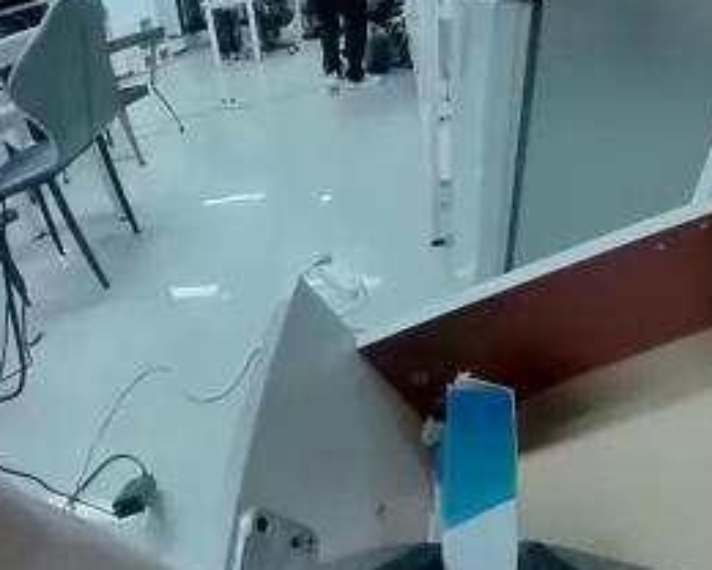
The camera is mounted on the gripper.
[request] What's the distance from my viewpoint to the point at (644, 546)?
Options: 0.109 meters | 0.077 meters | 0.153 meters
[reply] 0.153 meters
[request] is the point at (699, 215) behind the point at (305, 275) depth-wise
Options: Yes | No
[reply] No
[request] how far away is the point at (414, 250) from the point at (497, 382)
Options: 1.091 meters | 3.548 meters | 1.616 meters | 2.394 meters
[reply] 1.091 meters
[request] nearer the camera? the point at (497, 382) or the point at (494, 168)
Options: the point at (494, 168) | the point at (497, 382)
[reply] the point at (497, 382)
